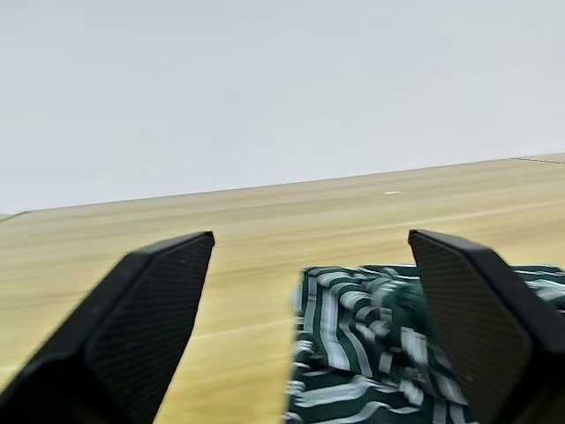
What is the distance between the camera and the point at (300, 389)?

16.4 centimeters

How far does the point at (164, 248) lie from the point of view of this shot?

6.9 centimeters

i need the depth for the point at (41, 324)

25.3 centimeters

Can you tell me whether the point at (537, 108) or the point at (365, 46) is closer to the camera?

the point at (365, 46)

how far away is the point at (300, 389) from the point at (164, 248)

13.9 centimeters

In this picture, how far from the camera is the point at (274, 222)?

45.4 centimeters

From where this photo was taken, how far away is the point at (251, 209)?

51.3 centimeters

